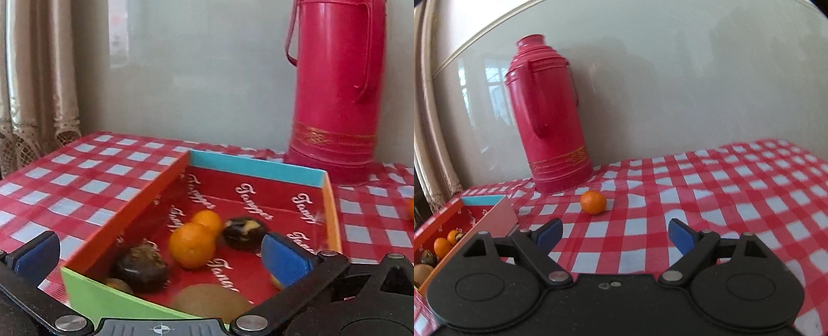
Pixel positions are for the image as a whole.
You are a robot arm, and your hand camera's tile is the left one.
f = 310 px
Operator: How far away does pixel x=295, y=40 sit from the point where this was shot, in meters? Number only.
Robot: 0.454
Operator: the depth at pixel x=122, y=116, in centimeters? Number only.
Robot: 60.9
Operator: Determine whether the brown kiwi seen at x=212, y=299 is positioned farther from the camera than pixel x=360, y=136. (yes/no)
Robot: no
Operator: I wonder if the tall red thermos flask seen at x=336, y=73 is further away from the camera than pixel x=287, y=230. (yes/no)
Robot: yes
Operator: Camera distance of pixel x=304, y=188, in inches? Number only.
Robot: 12.4
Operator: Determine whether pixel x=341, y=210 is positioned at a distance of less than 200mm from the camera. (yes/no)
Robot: no
